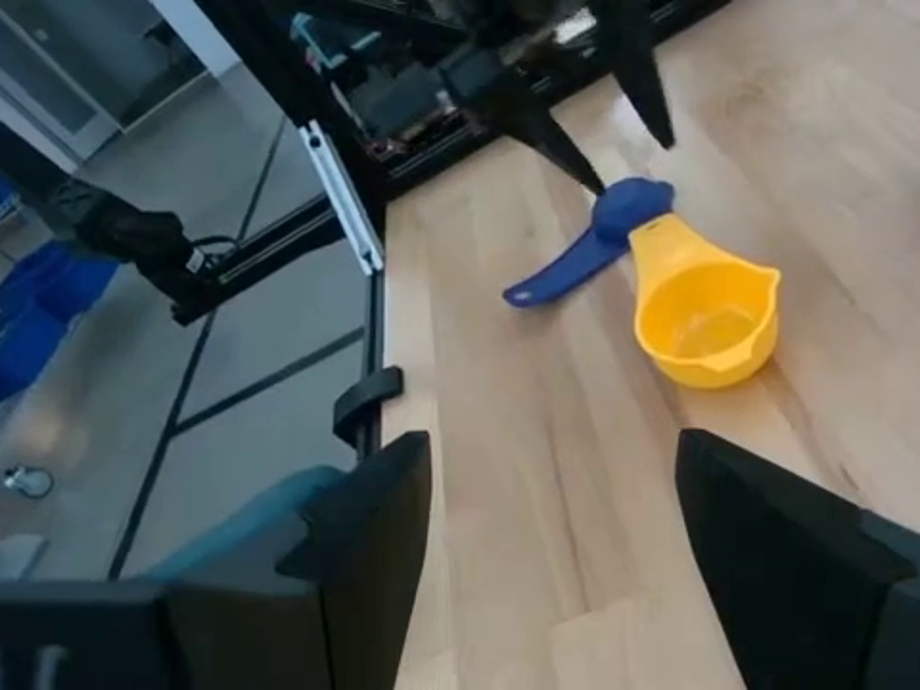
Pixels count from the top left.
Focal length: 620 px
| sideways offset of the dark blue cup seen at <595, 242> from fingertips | 5.7cm to the right |
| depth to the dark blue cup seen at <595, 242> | 41.1cm |
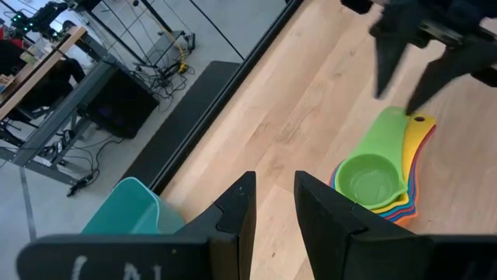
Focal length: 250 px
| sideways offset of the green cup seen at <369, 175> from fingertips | 11.8cm to the right |
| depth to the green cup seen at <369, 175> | 27.1cm |
